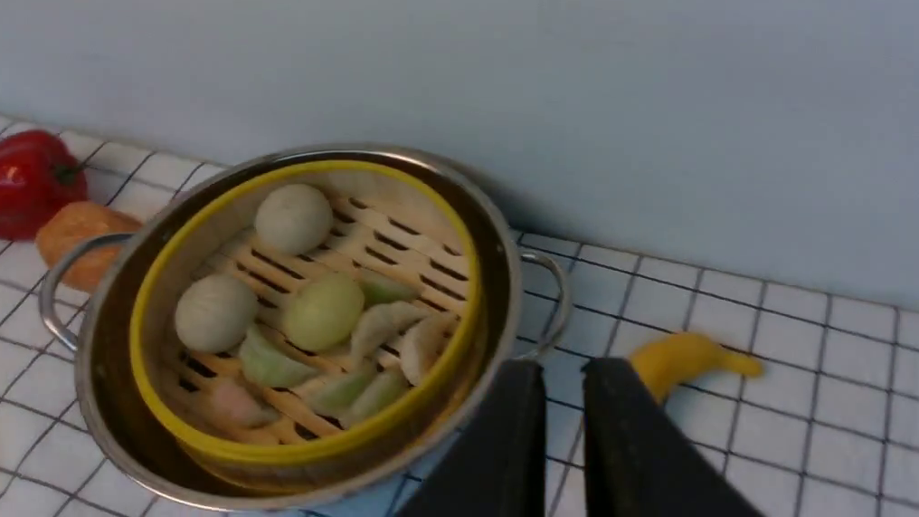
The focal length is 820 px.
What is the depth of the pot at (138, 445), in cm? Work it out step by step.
Real size ≈ 27.2 cm
Opposite edges: (91, 432), (506, 224)
Apparent size = √((506 − 91)² + (432 − 224)²) = 464 px
Depth = focal length × real size / apparent size = 820 × 27.2 / 464 = 48.1 cm
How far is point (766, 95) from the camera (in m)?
0.480
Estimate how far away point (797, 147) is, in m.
0.504
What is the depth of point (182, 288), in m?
0.559
